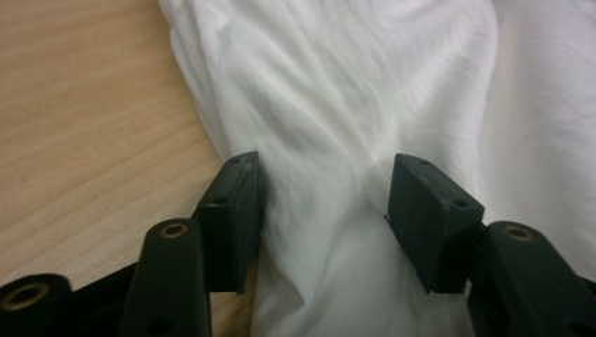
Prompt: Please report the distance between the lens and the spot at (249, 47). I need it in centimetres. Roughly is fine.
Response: 13

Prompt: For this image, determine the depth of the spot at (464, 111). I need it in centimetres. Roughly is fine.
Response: 14

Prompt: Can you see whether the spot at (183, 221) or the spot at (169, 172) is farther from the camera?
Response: spot at (169, 172)

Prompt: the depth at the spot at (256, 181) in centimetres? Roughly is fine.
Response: 9

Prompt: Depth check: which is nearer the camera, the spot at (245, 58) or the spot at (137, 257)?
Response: spot at (137, 257)

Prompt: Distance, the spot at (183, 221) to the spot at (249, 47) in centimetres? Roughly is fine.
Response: 9

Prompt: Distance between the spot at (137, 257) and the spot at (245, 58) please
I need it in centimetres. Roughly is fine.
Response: 8

